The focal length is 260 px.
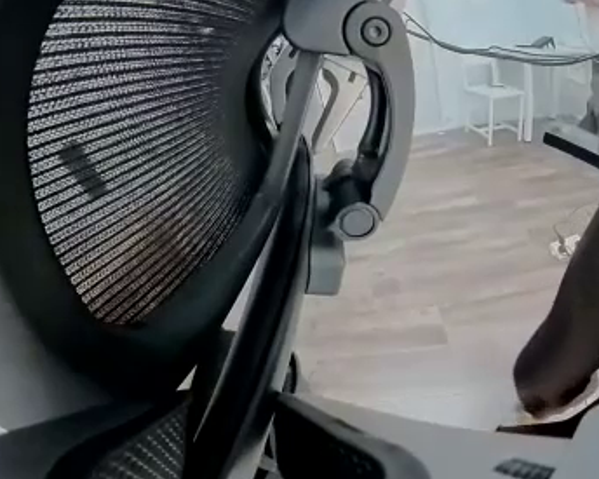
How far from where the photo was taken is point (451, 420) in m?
0.825

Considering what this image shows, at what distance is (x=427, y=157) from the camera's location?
2.265m

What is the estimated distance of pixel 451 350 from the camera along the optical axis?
3.353 ft

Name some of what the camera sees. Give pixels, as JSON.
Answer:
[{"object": "curved black mesh backrest", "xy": [141, 128]}]

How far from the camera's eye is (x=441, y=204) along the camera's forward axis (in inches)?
69.28

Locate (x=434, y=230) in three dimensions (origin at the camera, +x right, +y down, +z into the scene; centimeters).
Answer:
(83.1, -6.1, 159.9)

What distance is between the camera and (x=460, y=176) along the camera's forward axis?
6.331 feet

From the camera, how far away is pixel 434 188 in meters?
1.908

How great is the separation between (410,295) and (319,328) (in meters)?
0.484

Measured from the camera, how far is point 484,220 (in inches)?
60.33

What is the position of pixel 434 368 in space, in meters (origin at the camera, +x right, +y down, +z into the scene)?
(0.575, 0.512, 0.993)

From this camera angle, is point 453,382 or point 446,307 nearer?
point 453,382

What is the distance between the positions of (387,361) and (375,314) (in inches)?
9.97

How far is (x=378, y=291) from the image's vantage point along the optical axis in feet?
4.519

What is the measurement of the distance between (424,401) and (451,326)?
0.359 metres

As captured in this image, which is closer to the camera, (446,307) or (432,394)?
(432,394)

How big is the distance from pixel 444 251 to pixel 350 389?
35.95 inches
